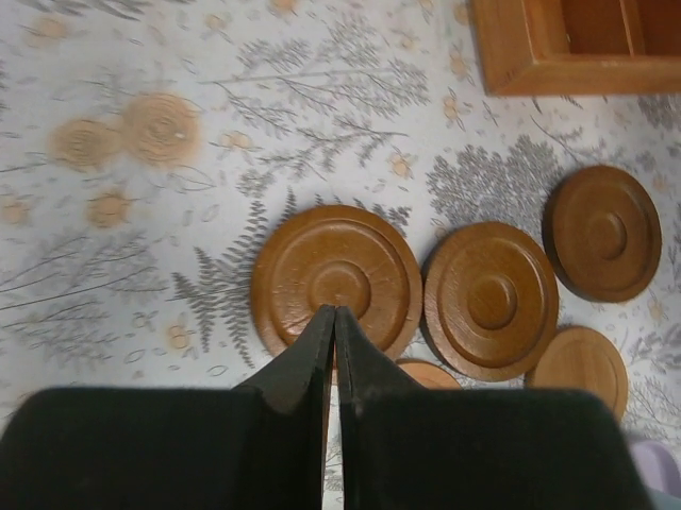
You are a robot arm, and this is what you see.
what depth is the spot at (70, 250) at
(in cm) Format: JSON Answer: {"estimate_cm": 22.1}
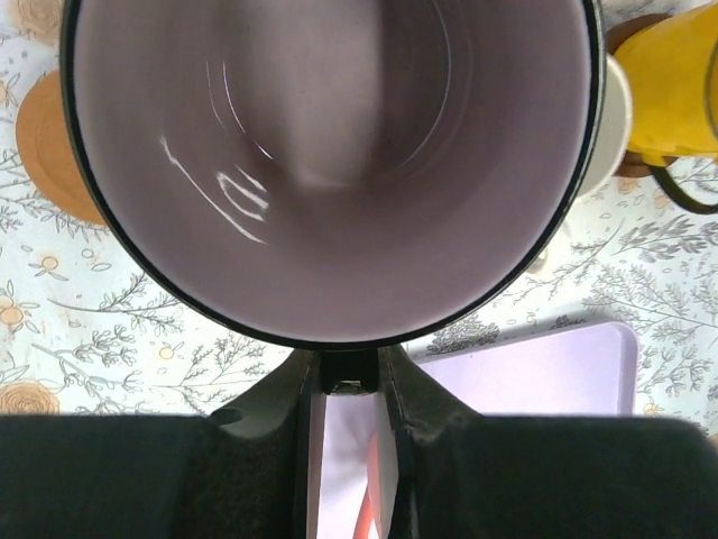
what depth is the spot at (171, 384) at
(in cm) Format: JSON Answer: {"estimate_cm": 30.1}
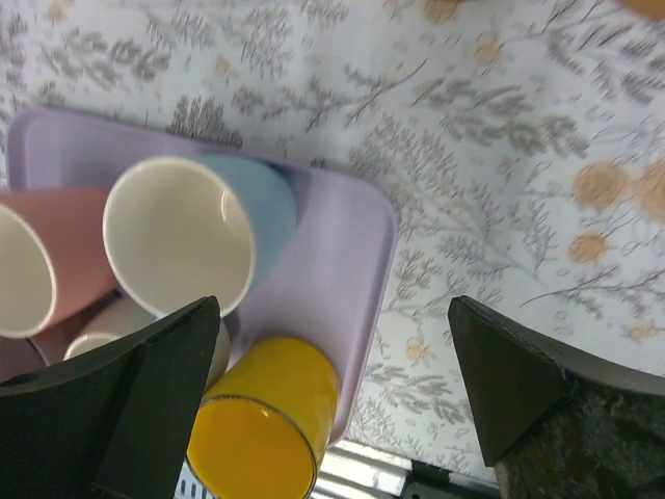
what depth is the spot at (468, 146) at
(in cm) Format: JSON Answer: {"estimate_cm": 25.4}
